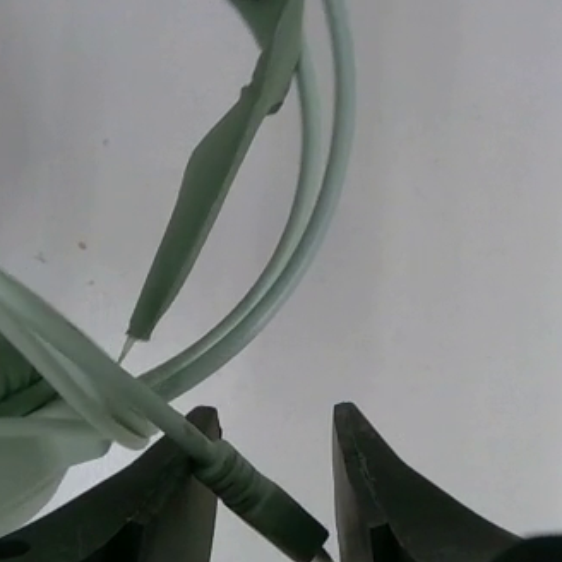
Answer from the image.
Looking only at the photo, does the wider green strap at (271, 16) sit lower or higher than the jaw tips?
Higher.
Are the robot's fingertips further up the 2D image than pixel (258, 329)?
No.
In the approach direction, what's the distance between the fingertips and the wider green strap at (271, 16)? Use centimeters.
9.7cm.
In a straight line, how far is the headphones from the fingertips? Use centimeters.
Roughly 5.4cm.
